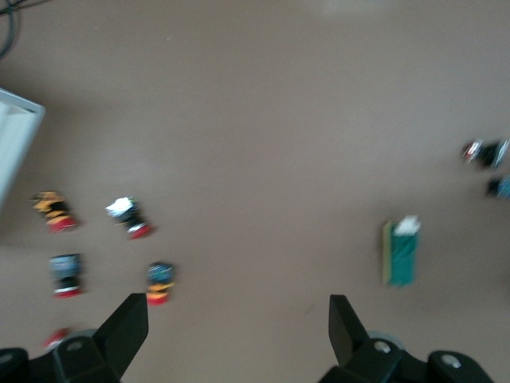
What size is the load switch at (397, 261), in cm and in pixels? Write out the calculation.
Physical span ≈ 13.8 cm
Edge pixels: (396, 287), (401, 218)
Span in the image = √((401 - 396)² + (287 - 218)²) = 69 px
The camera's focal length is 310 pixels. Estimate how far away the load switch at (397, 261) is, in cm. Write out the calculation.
Depth = focal length · physical span / span in the image = 310 · 13.8 / 69 = 62.0 cm
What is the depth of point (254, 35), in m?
0.596
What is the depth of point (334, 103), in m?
0.610
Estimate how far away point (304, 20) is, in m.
0.600
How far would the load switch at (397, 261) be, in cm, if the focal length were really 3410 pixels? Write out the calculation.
Depth = focal length · physical span / span in the image = 3410 · 13.8 / 69 = 682.0 cm
